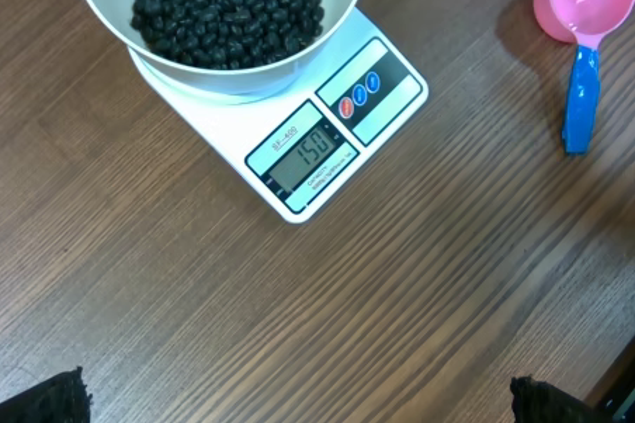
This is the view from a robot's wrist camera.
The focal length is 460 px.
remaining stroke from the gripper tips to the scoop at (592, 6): 334 mm
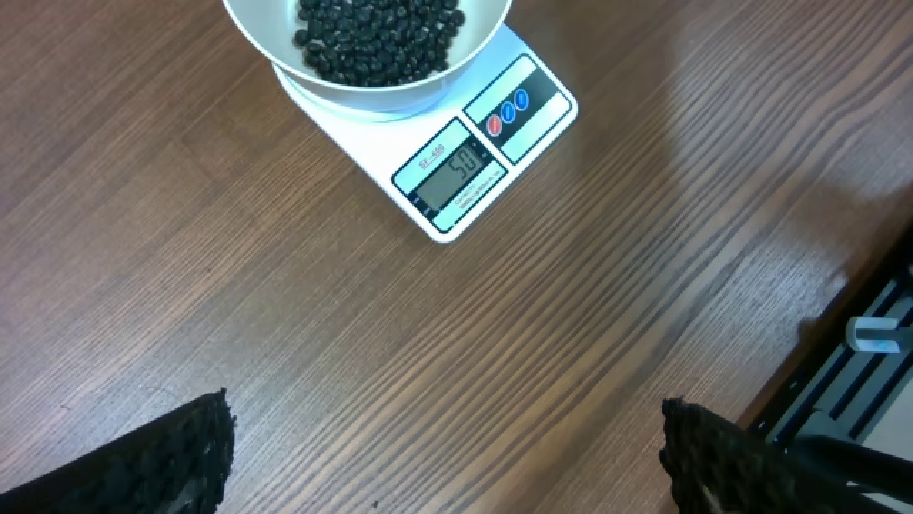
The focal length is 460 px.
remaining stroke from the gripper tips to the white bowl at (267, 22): 250 mm
